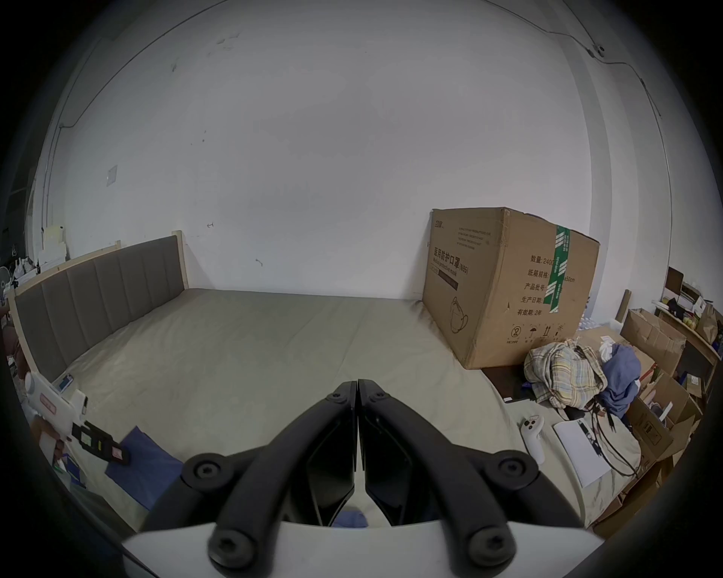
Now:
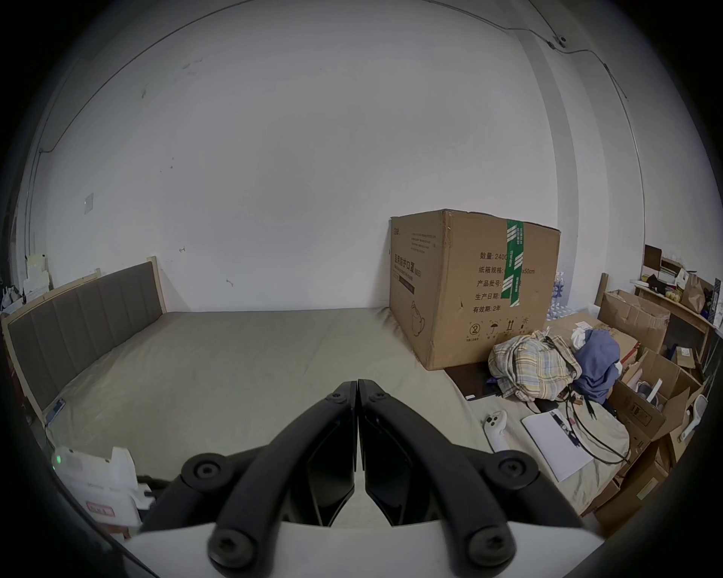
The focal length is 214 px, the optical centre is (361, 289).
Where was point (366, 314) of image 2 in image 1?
[400, 306]
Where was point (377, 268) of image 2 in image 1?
[414, 259]
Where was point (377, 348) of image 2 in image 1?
[415, 342]
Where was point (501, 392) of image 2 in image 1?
[534, 397]
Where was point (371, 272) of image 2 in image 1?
[407, 263]
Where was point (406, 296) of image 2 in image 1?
[446, 291]
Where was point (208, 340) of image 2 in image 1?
[234, 321]
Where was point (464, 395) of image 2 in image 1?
[502, 397]
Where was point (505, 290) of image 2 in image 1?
[548, 295]
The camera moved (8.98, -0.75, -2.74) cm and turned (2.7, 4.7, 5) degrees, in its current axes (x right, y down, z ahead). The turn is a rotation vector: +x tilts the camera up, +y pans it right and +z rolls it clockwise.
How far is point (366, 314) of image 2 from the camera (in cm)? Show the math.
In image 1: (400, 306)
Lens distortion: small
With the camera's turn undone = (400, 306) rotated by (-2.7, -4.7, -5) degrees = (384, 313)
Disparity in x = 384 - 366 = 18 px
Pixels from centre = 384 - 361 = 23 px
Depth = (focal length · move right - pixels from centre · move ahead) / disparity = (214 · 8.98 - 23 · (-2.74)) / 18 = (1921.72 - (-63.02)) / 18 = 1984.74 / 18 = 110.3 cm
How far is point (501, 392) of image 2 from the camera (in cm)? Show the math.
In image 1: (534, 397)
Lens distortion: too large to triangulate
Estimated depth ≈ 49.9 cm
